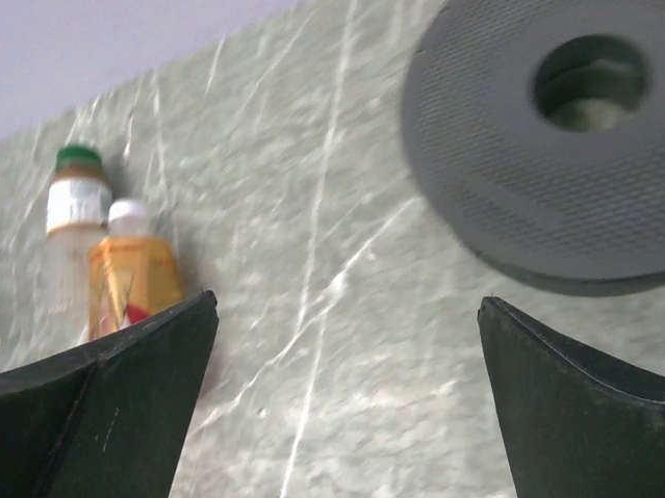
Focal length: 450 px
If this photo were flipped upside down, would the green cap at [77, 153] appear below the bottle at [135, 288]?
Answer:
yes
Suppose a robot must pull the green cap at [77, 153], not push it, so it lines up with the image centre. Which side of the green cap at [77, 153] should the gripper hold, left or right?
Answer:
right
